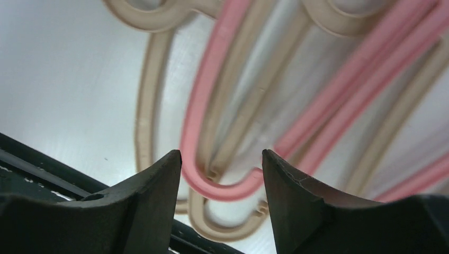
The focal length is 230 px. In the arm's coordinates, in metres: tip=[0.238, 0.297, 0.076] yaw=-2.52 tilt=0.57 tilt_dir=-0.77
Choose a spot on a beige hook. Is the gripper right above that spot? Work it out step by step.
Beige hook: at (431, 71)
Going straight down, the gripper lands at: (229, 123)
Gap right in the picture ≈ 0.155 m
Gap up in the picture ≈ 0.050 m
Picture right, in the arm's axes = (cos(yaw), sin(yaw)) = (cos(-2.52), sin(-2.52)) = (-0.813, -0.582)
Picture up, in the arm's axes = (-sin(yaw), cos(yaw)) = (0.582, -0.813)
Move = gap right · picture right + gap up · picture up = 0.155 · (-0.813, -0.582) + 0.050 · (0.582, -0.813) = (-0.097, -0.131) m
Target = tip + move = (0.238, 0.297) + (-0.097, -0.131) = (0.141, 0.166) m
Distance to move = √((-0.097)² + (-0.131)²) = 0.163 m
Lined up (within 0.02 m)? 0.163 ≥ 0.02, so no
